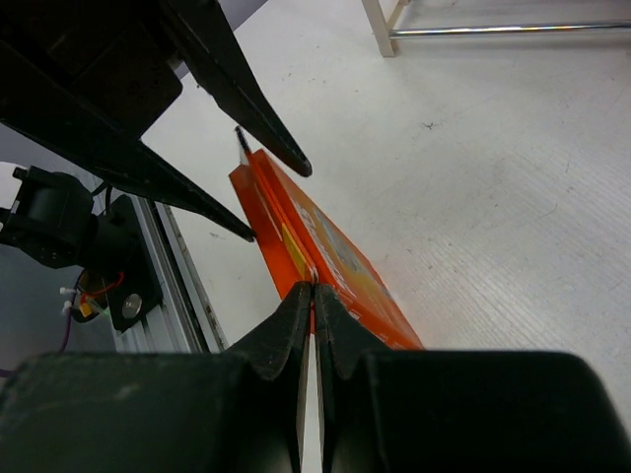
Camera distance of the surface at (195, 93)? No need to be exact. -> The depth is 59 centimeters.
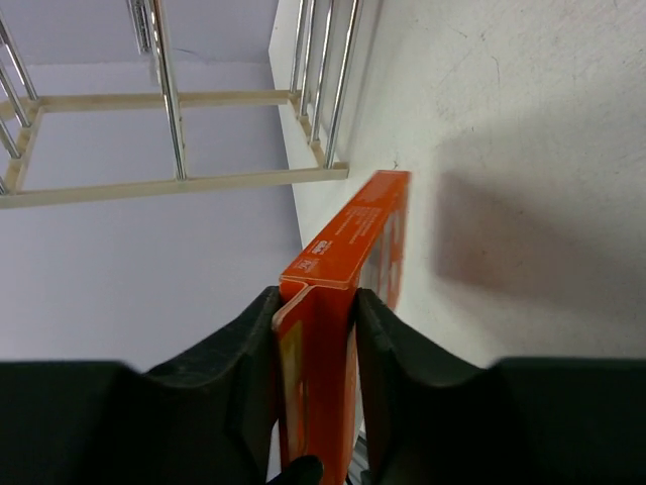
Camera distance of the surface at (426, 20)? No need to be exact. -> The depth is 29 centimeters.
